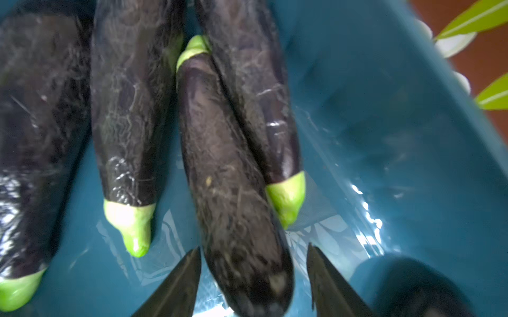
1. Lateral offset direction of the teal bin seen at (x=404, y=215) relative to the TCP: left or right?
right
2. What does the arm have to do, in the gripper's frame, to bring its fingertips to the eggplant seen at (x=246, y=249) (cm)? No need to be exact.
left by 0 cm / up by 2 cm / back by 1 cm
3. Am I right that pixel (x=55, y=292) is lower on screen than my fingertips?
yes
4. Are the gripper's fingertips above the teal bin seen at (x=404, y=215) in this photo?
no
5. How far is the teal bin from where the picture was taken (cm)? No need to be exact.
roughly 11 cm
